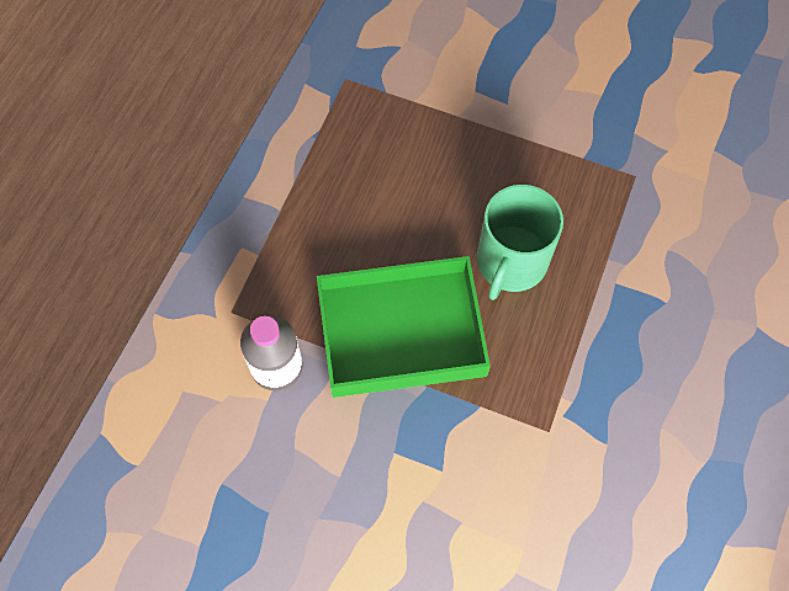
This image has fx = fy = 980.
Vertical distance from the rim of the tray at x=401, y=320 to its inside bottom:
0.035 m
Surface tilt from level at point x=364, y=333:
0°
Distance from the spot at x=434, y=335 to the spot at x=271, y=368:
0.208 m
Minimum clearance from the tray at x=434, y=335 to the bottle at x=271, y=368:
0.030 m
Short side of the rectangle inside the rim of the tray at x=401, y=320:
0.130 m
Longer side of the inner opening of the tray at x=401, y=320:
0.174 m
